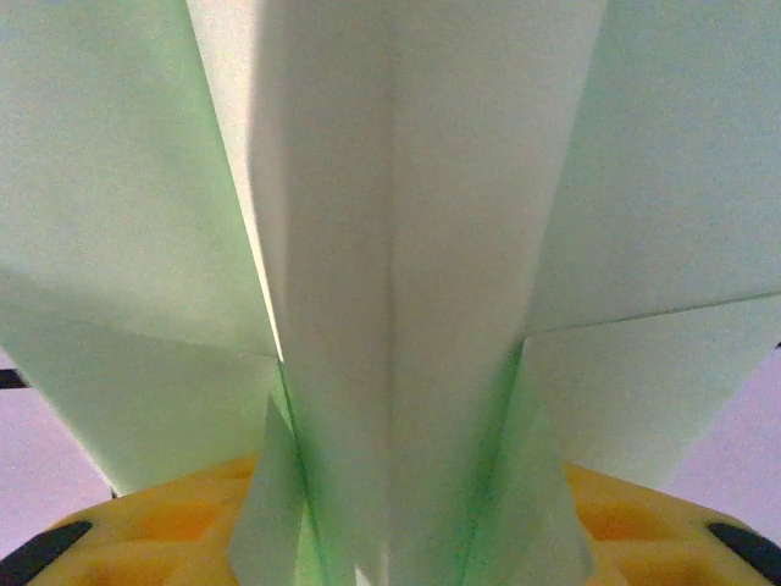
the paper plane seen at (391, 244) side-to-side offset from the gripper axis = left: 0.1 cm
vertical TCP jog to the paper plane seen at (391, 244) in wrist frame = up: 4.3 cm
